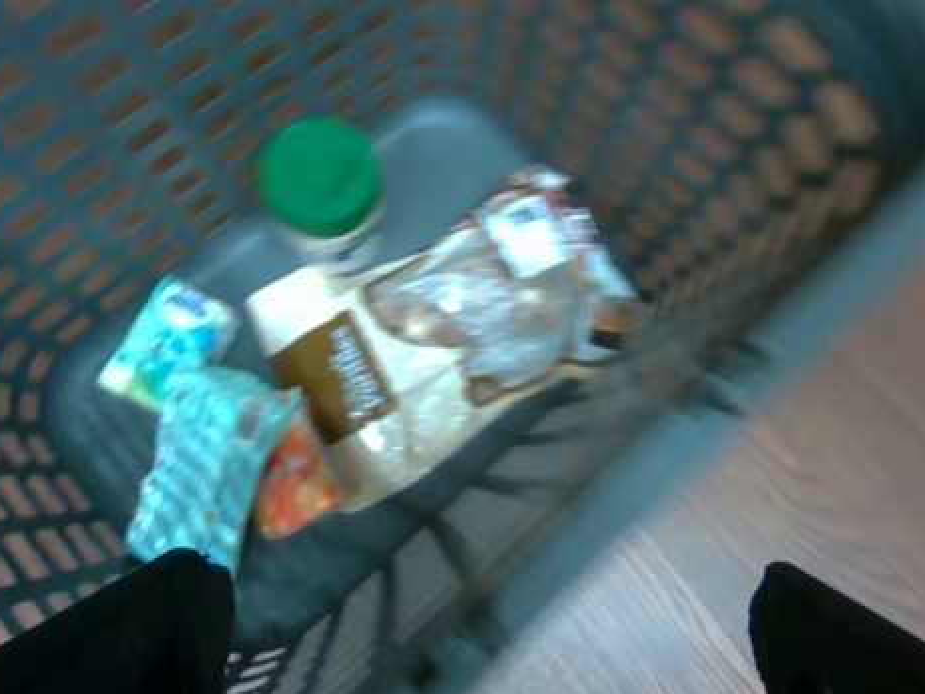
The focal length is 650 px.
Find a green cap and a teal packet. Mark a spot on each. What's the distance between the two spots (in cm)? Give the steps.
Green cap: at (319, 168), depth: about 35.8 cm
Teal packet: at (228, 417), depth: about 36.3 cm
Difference in the image plane: about 14.8 cm
Depth difference = 36.3 - 35.8 = 0.5 cm
Straight-line distance = sqrt(difference in the image plane^2 + depth difference^2) = sqrt(14.8^2 + 0.5^2) = 14.8 cm
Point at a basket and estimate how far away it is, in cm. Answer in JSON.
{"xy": [776, 130], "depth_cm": 28.5}
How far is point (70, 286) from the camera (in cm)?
36.0
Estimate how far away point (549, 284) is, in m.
0.418
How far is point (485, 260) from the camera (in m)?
0.416
